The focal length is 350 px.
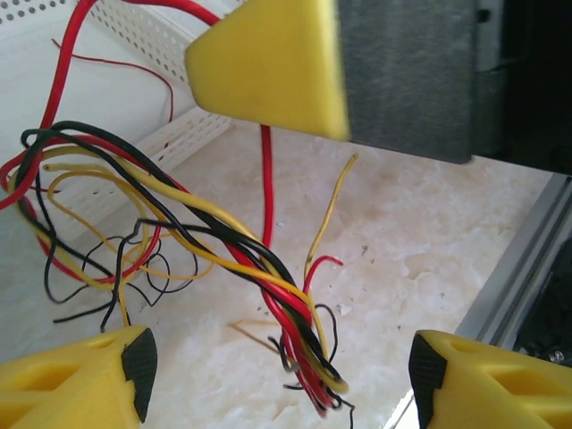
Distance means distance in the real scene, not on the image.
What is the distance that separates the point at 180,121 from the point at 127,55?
0.750 feet

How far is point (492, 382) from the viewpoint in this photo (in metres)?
0.064

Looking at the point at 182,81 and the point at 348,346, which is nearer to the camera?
the point at 348,346

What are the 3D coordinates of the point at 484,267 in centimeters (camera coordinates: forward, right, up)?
(42.5, 25.0, -6.1)

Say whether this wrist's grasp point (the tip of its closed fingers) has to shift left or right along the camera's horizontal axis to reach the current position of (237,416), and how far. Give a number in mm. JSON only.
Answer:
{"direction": "left", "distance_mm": 37}

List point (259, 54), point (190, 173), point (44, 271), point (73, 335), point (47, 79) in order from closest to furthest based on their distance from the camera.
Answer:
1. point (259, 54)
2. point (73, 335)
3. point (44, 271)
4. point (190, 173)
5. point (47, 79)

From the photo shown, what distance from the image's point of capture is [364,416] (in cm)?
31.3

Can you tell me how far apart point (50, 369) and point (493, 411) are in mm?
86

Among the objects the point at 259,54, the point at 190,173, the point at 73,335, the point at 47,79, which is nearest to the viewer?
the point at 259,54

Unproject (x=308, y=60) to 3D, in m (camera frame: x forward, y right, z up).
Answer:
(0.067, 0.005, 0.030)

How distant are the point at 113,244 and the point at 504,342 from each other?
0.427 metres

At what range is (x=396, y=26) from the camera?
0.219 feet

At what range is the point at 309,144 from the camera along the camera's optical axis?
47.6 cm

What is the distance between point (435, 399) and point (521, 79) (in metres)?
0.076

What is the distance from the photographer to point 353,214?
1.408 ft

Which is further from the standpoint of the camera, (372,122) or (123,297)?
(123,297)

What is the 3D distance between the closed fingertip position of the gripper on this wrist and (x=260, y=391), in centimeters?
24.6

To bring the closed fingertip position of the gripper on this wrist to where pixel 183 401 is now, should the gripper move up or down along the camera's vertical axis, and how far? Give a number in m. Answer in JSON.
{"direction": "down", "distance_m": 0.120}

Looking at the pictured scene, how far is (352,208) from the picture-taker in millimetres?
433

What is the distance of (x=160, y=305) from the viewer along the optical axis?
1.081 feet

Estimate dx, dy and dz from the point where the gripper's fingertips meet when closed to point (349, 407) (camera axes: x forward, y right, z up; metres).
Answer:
(0.221, 0.062, -0.137)

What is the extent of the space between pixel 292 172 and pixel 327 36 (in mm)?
381

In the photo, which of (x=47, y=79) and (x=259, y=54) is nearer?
(x=259, y=54)

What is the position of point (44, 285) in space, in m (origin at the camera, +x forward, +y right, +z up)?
(0.318, -0.215, -0.062)

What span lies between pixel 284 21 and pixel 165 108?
42.7 centimetres

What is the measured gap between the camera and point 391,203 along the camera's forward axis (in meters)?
0.450

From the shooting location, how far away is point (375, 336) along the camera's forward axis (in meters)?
0.354
